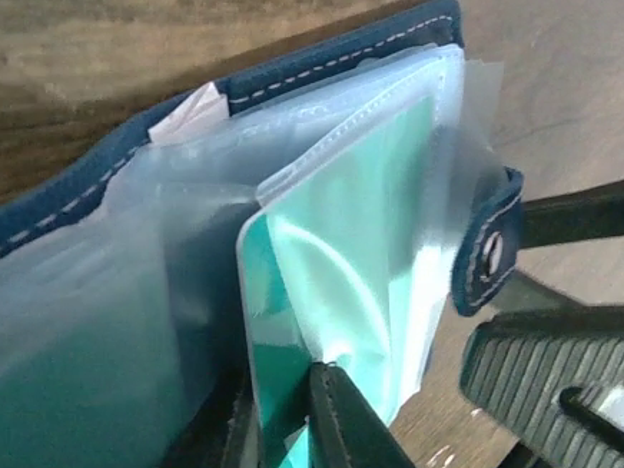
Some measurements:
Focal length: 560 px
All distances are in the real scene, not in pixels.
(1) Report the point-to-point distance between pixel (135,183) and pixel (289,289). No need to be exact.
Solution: 3 centimeters.
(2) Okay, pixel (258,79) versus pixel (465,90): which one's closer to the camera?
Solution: Pixel (258,79).
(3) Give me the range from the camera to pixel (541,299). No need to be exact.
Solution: 15 centimeters.
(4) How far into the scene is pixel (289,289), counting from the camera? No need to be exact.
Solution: 8 centimeters.
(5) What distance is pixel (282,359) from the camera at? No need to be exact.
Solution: 8 centimeters.
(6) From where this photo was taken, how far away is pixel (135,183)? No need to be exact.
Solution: 7 centimeters.
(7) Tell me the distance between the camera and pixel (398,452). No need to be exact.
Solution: 7 centimeters.
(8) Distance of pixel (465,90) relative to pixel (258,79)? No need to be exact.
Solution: 6 centimeters.
